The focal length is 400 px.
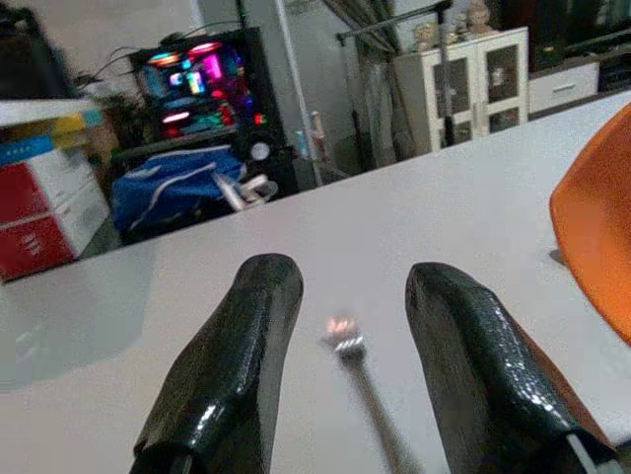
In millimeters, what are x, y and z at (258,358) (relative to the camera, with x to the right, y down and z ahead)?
(-9, 19, 63)

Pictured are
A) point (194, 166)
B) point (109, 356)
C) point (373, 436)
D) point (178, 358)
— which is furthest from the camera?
point (194, 166)

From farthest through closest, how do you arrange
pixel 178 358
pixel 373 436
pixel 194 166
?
pixel 194 166, pixel 373 436, pixel 178 358

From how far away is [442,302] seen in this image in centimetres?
7.9

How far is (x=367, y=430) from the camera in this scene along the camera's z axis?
0.879 ft

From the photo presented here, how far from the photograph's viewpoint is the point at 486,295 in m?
0.075

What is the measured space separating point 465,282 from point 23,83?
3.769ft

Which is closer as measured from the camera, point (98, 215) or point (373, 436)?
point (373, 436)

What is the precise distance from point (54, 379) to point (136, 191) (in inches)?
20.14

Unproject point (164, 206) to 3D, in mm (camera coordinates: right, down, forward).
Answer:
(-336, -64, 870)

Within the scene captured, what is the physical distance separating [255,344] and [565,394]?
0.048 metres

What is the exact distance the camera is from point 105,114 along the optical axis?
1.173 meters

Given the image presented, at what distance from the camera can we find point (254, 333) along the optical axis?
2.63 inches

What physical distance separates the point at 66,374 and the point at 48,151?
0.621 metres

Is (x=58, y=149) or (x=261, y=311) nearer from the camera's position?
(x=261, y=311)

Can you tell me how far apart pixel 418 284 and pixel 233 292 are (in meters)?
0.045

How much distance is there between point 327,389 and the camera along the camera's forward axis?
0.310 metres

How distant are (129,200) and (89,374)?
1.732ft

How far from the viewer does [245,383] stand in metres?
0.059

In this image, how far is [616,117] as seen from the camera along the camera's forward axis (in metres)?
0.199

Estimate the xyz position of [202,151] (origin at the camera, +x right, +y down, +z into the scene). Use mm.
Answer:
(-269, -197, 931)

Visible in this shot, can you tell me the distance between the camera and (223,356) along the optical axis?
6.2cm

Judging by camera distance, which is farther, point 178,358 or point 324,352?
point 324,352
